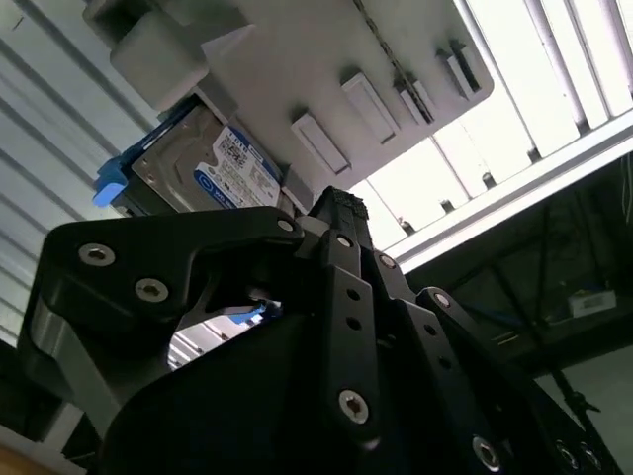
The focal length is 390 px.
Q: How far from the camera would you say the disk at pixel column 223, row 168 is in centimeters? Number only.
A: 23.6
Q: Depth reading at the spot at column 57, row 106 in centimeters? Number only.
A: 30.8
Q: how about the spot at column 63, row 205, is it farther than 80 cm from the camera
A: Nope.
